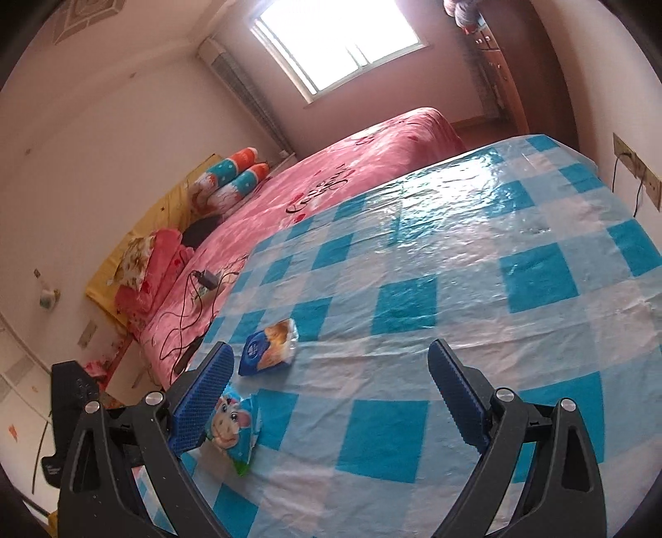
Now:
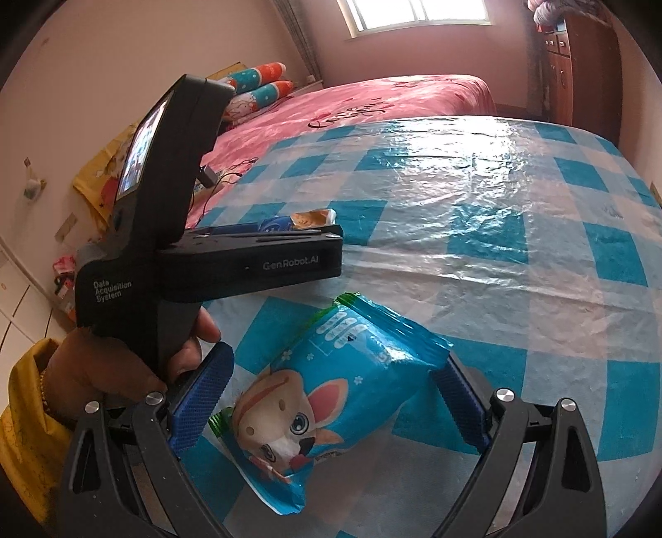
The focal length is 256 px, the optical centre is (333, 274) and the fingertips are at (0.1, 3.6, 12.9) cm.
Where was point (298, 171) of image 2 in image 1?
[273, 276]
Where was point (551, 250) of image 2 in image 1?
[459, 305]
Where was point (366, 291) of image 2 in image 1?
[317, 376]
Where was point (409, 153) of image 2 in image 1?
[352, 240]
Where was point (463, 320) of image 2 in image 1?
[379, 386]
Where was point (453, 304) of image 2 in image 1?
[372, 376]
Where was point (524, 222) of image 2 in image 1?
[437, 285]
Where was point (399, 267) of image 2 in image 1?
[337, 355]
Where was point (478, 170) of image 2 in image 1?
[404, 242]
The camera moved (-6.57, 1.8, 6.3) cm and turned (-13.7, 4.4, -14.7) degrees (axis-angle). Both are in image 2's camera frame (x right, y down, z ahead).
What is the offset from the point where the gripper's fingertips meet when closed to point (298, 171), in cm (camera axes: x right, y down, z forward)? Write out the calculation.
Same point in image 1: (273, 276)
Lens distortion: small
Corrected for the turn = (273, 276) rotated by (13.7, -4.4, 14.7) degrees = (259, 195)
Shift in x = 259 − 298 = -39 px
Pixels from centre = 259 − 333 = -74 px
Depth = (focal length × move right − pixels from centre × move ahead) / shift = (256 × (-6.57) − (-74) × 6.3) / (-39) = (-1681.92 − (-466.2)) / (-39) = -1215.72 / (-39) = 31.2 cm
Right of the camera ≈ -4.6 cm
Down from the camera ≈ -13.4 cm
From the fingertips = (right, down, depth) − fingertips = (-4.6, -13.4, 31.2) − (0.1, 3.6, 12.9) = (-4.7, -17.0, 18.3) cm
Would closing now pinch that exact spot? no
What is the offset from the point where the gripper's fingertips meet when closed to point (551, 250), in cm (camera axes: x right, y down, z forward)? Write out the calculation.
Same point in image 1: (459, 305)
Lens distortion: too large to triangulate
Depth by eye ≈ 12.2 cm
Right of the camera ≈ 14.4 cm
Down from the camera ≈ -1.6 cm
From the fingertips = (right, down, depth) − fingertips = (14.4, -1.6, 12.2) − (0.1, 3.6, 12.9) = (14.3, -5.2, -0.7) cm
Would closing now pinch that exact spot? no
